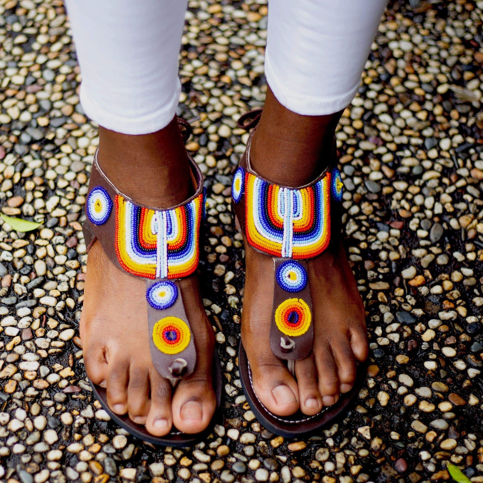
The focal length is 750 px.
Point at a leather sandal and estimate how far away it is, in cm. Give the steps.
Pixel: (289, 252)
Edge pixels: (260, 109), (299, 435)
Size in the image = √((299 − 260)² + (435 − 109)²) = 328 px
Physical size ≈ 23.0 cm
Distance = focal length × physical size / size in the image = 750 × 23.0 / 328 = 52.6 cm
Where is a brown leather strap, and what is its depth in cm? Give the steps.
Pixel: (152, 260)
Edge pixels: (96, 152), (190, 372)
Size in the image = √((190 − 96)² + (372 − 152)²) = 239 px
Physical size ≈ 16.4 cm
Distance = focal length × physical size / size in the image = 750 × 16.4 / 239 = 51.5 cm
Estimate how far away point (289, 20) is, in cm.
43.5
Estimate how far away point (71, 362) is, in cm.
54.9
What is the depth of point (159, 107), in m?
0.452
